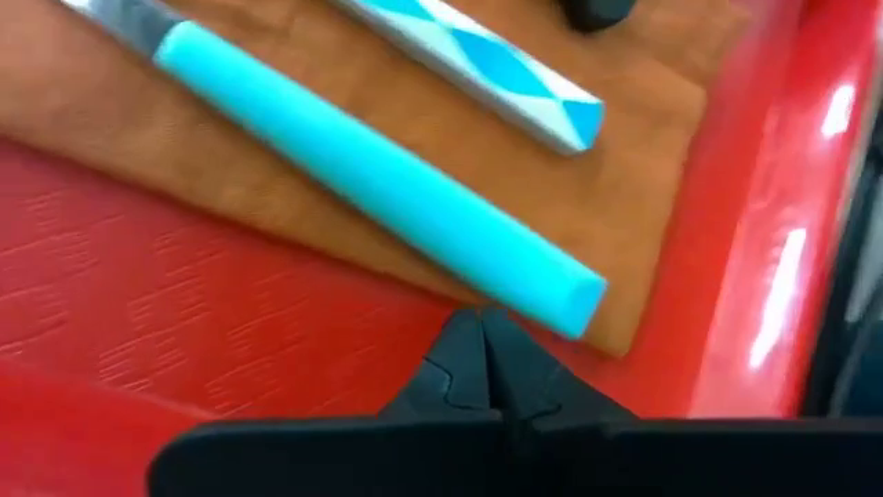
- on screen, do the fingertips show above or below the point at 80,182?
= below
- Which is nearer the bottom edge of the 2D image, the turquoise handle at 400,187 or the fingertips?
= the fingertips
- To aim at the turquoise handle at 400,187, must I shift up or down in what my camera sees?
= up
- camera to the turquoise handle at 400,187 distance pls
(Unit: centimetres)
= 10.4
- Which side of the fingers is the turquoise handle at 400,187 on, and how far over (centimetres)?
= left: 2.0
